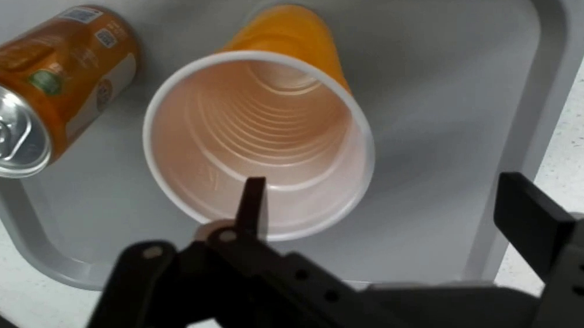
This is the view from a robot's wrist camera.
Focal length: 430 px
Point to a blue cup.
This photo doesn't show any blue cup.

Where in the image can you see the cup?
(261, 122)

